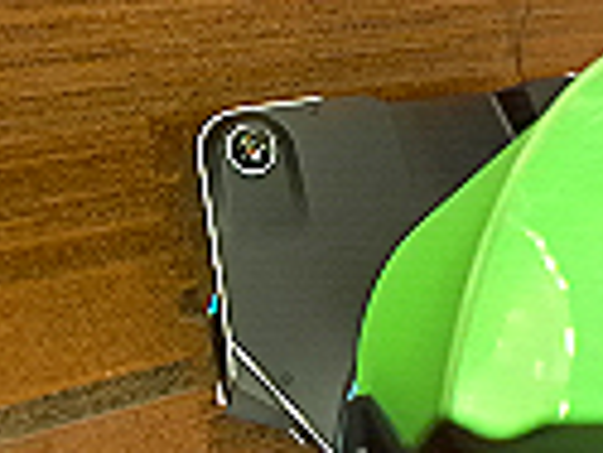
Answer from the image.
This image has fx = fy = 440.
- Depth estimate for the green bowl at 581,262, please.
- 172 millimeters
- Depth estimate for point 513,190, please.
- 118 millimeters
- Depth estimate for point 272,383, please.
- 411 millimeters
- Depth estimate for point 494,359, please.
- 170 millimeters
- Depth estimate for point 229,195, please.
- 456 millimeters
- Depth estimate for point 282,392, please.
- 410 millimeters
